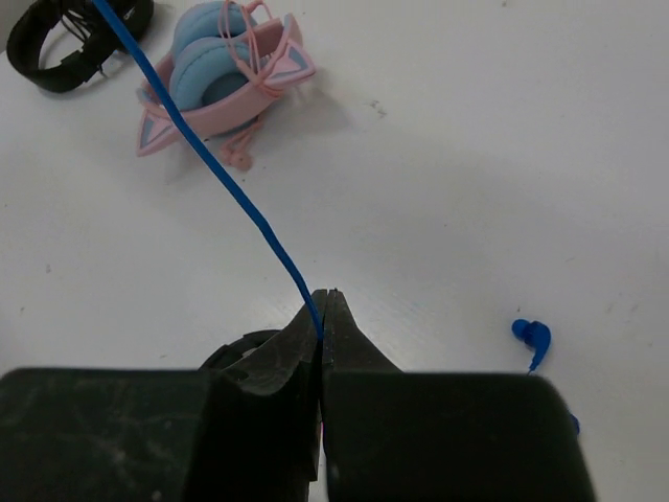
How far away from the viewer does the spot at pixel column 260, row 209 sit (cm)? Answer in JSON.
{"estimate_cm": 35.0}
In this picture, how far from the camera is the spot at pixel column 643, row 227 (cm)? Answer in JSON.
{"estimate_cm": 27.3}
The spot at pixel column 628, row 337 vs the spot at pixel column 336, row 244, which is nearer the lens? Answer in JSON.
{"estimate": "spot at pixel column 628, row 337"}
Say which is nearer to the lens: the spot at pixel column 364, row 270 or the spot at pixel column 367, row 128. Answer in JSON.
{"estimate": "spot at pixel column 364, row 270"}
Range to the spot at pixel column 547, row 187 (cm)? Answer in JSON.
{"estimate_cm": 30.1}
